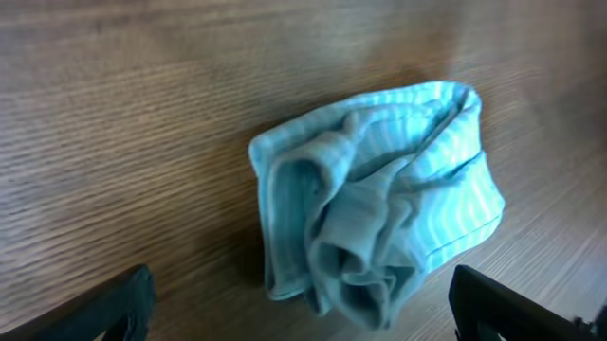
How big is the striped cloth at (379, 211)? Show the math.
Physical span ≈ 11.7 cm
Edge pixels: (358, 96), (398, 315)
Span in the image = sqrt((398 - 358)^2 + (315 - 96)^2) = 223 px
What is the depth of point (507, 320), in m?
0.069
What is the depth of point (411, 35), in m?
0.194
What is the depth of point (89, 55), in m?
0.109
